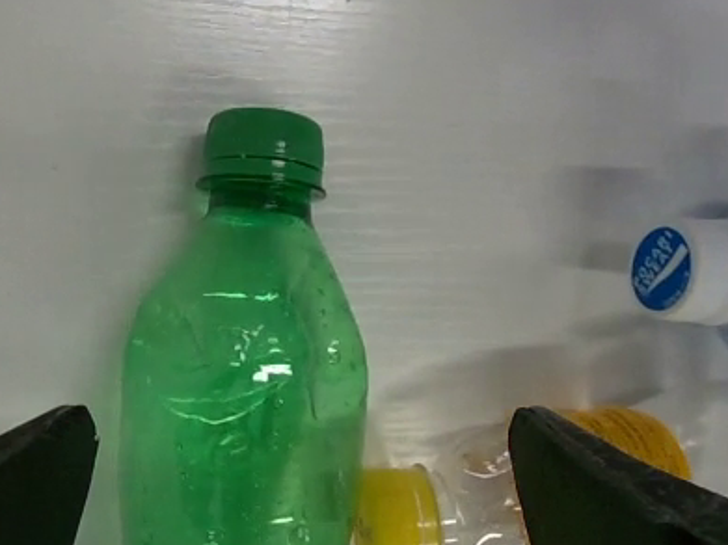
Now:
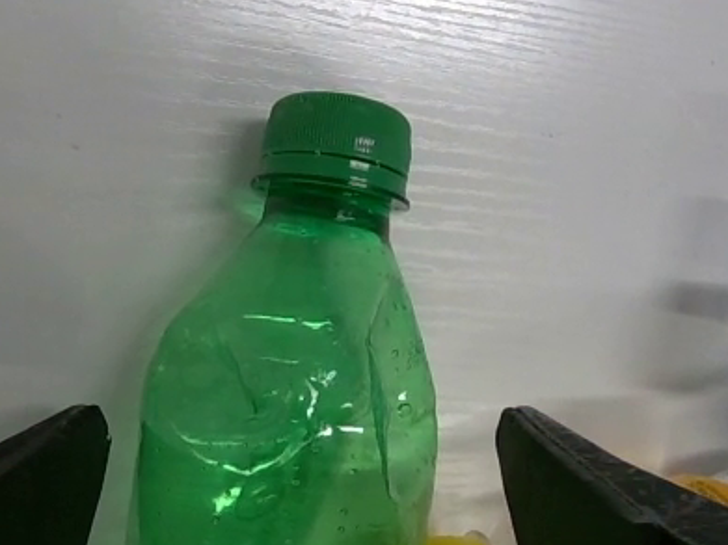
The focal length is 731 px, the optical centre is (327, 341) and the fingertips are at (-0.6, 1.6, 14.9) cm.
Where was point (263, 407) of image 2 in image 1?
[226, 368]
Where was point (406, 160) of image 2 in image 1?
[320, 157]
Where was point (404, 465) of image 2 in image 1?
[342, 407]
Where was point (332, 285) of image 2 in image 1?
[271, 264]
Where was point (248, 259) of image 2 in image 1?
[201, 247]
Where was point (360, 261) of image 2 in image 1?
[291, 242]
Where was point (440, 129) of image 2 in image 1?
[356, 128]
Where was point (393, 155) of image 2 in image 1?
[308, 153]
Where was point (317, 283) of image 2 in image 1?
[259, 263]
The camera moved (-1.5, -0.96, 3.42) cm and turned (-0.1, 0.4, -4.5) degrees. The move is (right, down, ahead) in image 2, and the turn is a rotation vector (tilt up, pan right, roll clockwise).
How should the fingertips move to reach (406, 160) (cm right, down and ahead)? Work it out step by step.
Same point in image 1: (320, 157)
Lens distortion: small
Corrected for the turn = (320, 157) rotated by (0.1, -0.4, 4.5) degrees = (329, 155)
Shift in x = 329 - 406 = -77 px
Pixels from centre = 329 - 327 = 2 px
Depth = (focal length * move right - pixels from centre * move ahead) / shift = (731 * (-1.5) - 2 * 3.42) / (-77) = (-1096.5 - 6.84) / (-77) = -1103.34 / (-77) = 14.3 cm
Right of the camera = (x - centre x) * depth / focal length = (406 - 327) * 14.3 / 731 = 1.5 cm
Down from the camera = (y - centre y) * depth / focal length = (160 - 341) * 14.3 / 731 = -3.5 cm
Offset = (right, down, depth) - fingertips = (1.5, -3.5, 14.3) - (-0.6, 1.6, 14.9) = (2.1, -5.1, -0.6) cm
Would the fingertips close on that exact spot? no
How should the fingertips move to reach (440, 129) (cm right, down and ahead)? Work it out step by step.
Same point in image 1: (356, 128)
Lens distortion: small
Corrected for the turn = (356, 128) rotated by (0.1, -0.4, 4.5) degrees = (368, 129)
Shift in x = 368 - 440 = -72 px
Pixels from centre = 368 - 327 = 41 px
Depth = (focal length * move right - pixels from centre * move ahead) / shift = (731 * (-1.5) - 41 * 3.42) / (-72) = (-1096.5 - 140.22) / (-72) = -1236.72 / (-72) = 17.2 cm
Right of the camera = (x - centre x) * depth / focal length = (440 - 327) * 17.2 / 731 = 2.7 cm
Down from the camera = (y - centre y) * depth / focal length = (129 - 341) * 17.2 / 731 = -5.0 cm
Offset = (right, down, depth) - fingertips = (2.7, -5.0, 17.2) - (-0.6, 1.6, 14.9) = (3.3, -6.6, 2.3) cm
Would the fingertips close on that exact spot? no
